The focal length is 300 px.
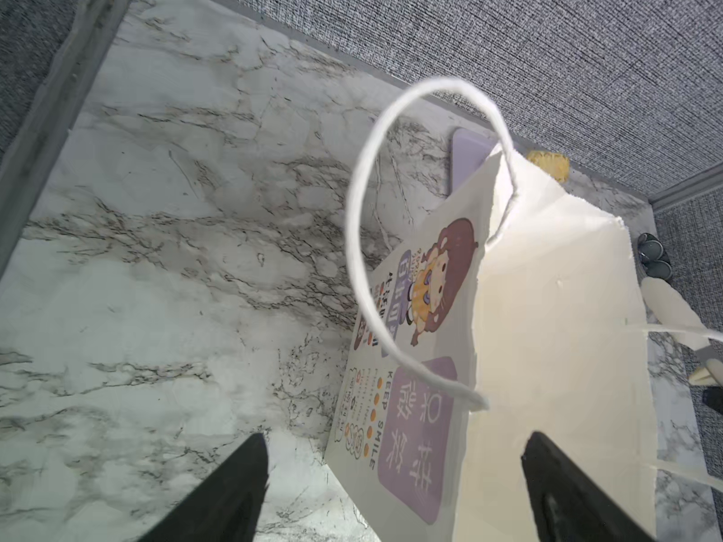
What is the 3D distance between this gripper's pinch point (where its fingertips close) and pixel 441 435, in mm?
57

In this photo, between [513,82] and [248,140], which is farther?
[513,82]

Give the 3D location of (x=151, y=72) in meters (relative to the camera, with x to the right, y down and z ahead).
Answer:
(-0.249, -0.223, 0.395)

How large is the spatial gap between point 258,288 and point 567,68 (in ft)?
2.039

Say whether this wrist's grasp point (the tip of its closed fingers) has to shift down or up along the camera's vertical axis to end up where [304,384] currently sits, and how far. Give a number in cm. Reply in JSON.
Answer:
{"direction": "down", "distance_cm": 7.0}

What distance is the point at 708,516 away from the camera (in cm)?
51.1

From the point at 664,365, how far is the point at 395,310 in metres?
0.720

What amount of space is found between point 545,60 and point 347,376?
0.592 m

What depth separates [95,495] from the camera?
0.922 ft

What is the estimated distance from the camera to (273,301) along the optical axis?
368 mm

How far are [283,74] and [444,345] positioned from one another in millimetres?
455

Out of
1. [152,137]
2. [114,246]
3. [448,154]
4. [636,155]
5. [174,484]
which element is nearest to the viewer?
[174,484]

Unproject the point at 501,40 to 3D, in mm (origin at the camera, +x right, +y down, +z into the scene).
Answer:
(237, -362, 492)

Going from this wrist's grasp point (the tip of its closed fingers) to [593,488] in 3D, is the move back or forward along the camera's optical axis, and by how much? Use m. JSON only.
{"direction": "back", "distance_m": 0.027}

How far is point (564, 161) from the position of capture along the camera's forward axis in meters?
0.551

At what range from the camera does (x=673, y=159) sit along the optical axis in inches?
25.17

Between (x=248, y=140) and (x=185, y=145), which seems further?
(x=248, y=140)

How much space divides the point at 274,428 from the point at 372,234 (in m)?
0.257

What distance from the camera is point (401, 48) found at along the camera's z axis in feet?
1.682

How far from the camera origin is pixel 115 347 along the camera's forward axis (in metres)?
0.313

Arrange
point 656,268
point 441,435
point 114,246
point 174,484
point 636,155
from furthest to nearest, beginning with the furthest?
point 636,155
point 656,268
point 114,246
point 174,484
point 441,435

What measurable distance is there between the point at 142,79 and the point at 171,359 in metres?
0.309

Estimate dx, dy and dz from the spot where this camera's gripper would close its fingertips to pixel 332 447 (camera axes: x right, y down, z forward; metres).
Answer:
(-0.038, 0.123, 0.228)

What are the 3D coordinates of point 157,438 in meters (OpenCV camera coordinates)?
(-0.191, 0.148, 0.303)

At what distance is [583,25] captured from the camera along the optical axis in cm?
45.1

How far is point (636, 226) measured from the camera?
67.5cm

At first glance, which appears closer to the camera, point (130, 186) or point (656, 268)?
point (130, 186)
